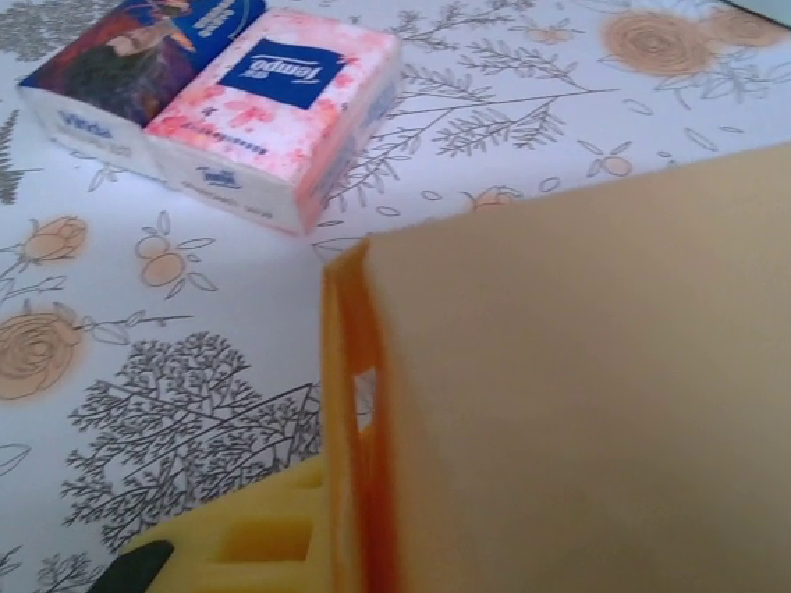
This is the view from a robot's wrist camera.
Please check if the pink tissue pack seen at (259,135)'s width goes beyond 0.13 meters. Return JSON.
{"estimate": false}
